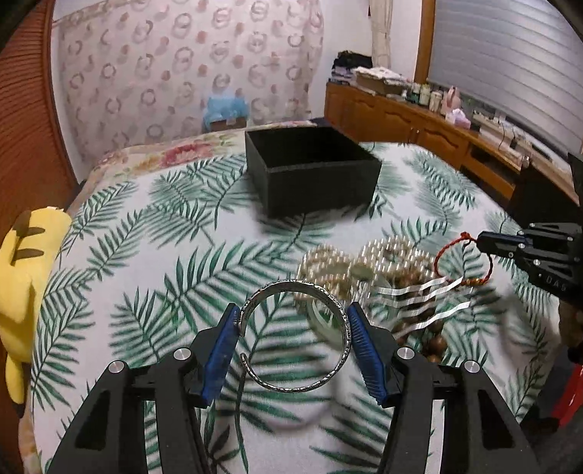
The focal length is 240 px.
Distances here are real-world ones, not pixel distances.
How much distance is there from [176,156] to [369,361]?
1.217 metres

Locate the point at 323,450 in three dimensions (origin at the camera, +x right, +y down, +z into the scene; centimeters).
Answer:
(1.8, 12.4, 9.5)

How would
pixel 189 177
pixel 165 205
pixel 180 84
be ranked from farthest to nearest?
pixel 180 84, pixel 189 177, pixel 165 205

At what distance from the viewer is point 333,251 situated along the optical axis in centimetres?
21.2

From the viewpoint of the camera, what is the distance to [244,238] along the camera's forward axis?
0.730ft

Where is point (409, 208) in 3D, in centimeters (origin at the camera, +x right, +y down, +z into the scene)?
(15.1, -3.8, 27.5)

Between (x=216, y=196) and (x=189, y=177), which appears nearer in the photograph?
(x=216, y=196)

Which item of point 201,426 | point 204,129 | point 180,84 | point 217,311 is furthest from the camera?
point 204,129

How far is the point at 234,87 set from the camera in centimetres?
171.9

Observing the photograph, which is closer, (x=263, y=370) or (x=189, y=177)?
(x=263, y=370)

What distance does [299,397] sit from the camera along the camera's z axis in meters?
0.122

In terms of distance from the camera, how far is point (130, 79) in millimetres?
1243

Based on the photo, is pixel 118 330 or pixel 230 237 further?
pixel 230 237

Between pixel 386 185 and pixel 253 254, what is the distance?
217 mm

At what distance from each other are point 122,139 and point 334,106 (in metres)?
1.958

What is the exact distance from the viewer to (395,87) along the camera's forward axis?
140.1 cm

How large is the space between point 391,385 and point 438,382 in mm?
18

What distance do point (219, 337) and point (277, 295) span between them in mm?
93

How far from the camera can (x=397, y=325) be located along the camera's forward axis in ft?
0.497

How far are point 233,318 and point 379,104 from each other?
6.110ft

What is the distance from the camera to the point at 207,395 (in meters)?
0.061

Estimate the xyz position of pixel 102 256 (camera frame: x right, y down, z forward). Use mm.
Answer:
(-206, 18, 196)

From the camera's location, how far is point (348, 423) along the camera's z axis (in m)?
0.108
